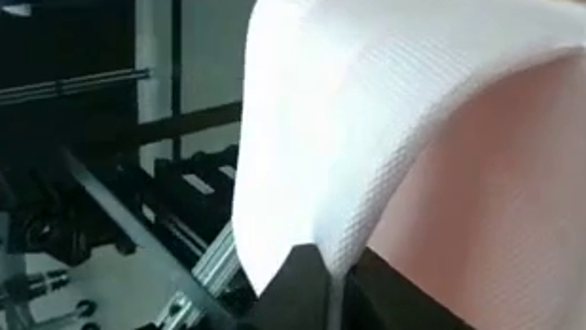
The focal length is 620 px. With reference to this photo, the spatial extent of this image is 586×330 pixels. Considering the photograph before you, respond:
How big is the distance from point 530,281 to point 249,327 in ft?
0.292

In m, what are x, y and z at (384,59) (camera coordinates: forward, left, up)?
(0.107, -0.016, 0.018)

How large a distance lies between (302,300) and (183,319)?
15.94 inches

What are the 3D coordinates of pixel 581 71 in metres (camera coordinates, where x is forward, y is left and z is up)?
(0.113, -0.052, 0.017)

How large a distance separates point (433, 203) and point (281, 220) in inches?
1.41

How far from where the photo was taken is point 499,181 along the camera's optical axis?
0.138 meters

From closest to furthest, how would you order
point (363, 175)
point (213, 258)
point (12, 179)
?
point (363, 175)
point (213, 258)
point (12, 179)

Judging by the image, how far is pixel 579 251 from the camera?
0.132 m

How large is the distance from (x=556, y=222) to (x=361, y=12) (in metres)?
0.062

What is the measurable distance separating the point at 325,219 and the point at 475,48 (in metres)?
0.036

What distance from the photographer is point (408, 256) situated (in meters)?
0.141

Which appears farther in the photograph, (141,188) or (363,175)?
(141,188)

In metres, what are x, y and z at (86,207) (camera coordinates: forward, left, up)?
(0.643, 0.220, -0.045)

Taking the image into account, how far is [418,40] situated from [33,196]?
0.575m

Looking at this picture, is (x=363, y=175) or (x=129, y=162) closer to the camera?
(x=363, y=175)

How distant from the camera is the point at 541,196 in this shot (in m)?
0.134

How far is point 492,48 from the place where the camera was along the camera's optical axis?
0.097 meters

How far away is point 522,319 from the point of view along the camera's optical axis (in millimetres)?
141

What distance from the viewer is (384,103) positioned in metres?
0.101

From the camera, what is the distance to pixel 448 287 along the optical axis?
14.3cm

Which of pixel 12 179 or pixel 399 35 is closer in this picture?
pixel 399 35

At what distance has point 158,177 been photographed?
678 millimetres

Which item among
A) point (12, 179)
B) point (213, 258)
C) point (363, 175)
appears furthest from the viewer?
point (12, 179)
